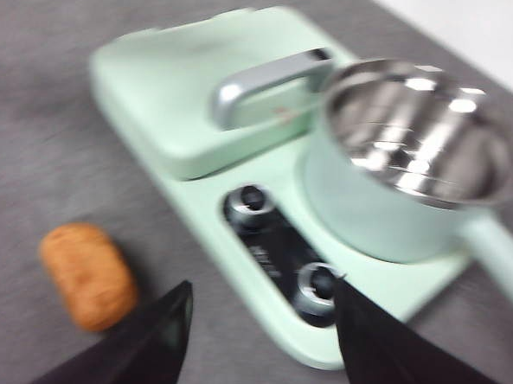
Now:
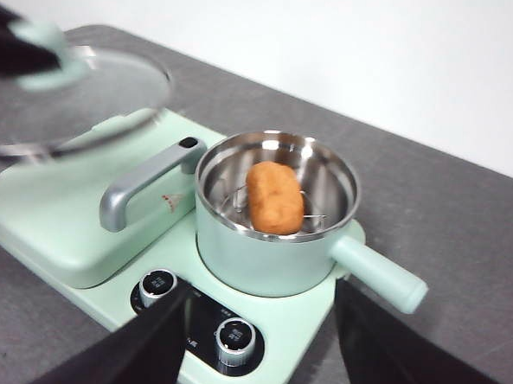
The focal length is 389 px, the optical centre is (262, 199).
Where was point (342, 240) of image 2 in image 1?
[478, 220]
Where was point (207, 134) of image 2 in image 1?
[341, 51]
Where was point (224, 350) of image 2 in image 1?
[303, 293]
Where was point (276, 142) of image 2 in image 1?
[430, 82]
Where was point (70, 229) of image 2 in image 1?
[177, 114]
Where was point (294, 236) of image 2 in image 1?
[423, 195]
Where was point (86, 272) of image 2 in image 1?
[181, 163]
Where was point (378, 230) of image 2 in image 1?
[501, 219]
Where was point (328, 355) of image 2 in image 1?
hidden
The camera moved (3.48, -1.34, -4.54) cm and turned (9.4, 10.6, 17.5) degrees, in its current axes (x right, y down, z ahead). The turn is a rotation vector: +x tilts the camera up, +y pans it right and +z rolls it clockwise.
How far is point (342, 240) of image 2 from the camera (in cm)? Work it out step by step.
Match in image 1: (478, 220)
Lens distortion: small
Without the rotation = (478, 220) rotated by (-9.4, -10.6, -17.5) degrees = (400, 228)
Shift in x = 400 - 342 = 58 px
Pixels from centre = 400 - 262 = 138 px
Depth = (focal length · move right - pixels from centre · move ahead) / shift = (389 · 3.48 - 138 · (-4.54)) / 58 = (1353.72 - (-626.52)) / 58 = 1980.24 / 58 = 34.1 cm
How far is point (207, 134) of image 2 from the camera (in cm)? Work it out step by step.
Match in image 1: (341, 51)
Lens distortion: small
Without the rotation = (341, 51) rotated by (-9.4, -10.6, -17.5) degrees = (231, 116)
Shift in x = 231 - 207 = 24 px
Pixels from centre = 231 - 262 = -31 px
Depth = (focal length · move right - pixels from centre · move ahead) / shift = (389 · 3.48 - (-31) · (-4.54)) / 24 = (1353.72 - 140.74) / 24 = 1212.98 / 24 = 50.5 cm
